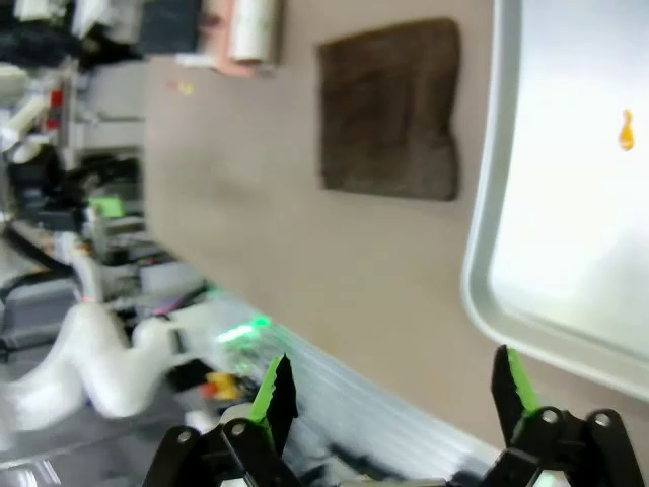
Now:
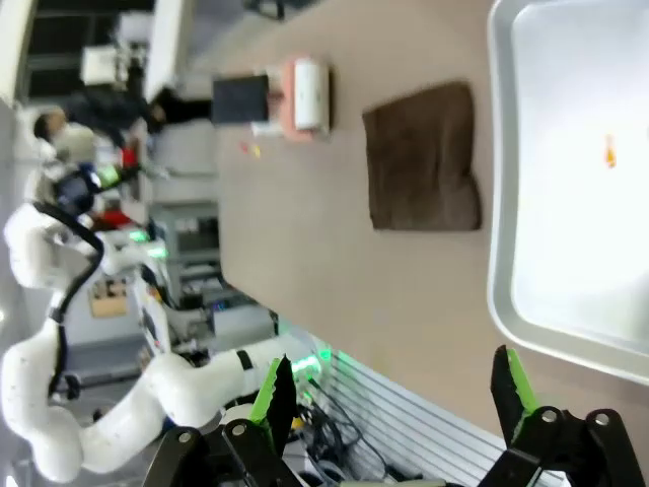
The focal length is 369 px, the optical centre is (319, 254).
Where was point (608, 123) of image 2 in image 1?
[628, 97]
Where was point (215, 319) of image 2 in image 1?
[142, 275]
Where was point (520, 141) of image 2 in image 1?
[517, 100]
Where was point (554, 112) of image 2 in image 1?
[562, 72]
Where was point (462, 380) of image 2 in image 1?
[420, 372]
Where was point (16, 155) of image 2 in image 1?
out of view
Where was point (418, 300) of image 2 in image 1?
[370, 276]
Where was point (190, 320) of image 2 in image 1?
[117, 275]
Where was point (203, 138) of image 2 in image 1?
[138, 82]
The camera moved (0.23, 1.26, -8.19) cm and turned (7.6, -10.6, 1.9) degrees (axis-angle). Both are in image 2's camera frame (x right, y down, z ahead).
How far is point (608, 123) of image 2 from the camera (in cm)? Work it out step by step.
Match in image 1: (628, 97)
Lens distortion: too large to triangulate
Depth: about 23.2 cm
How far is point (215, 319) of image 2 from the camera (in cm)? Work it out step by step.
Match in image 1: (142, 275)
Lens distortion: too large to triangulate
Depth: about 222.4 cm
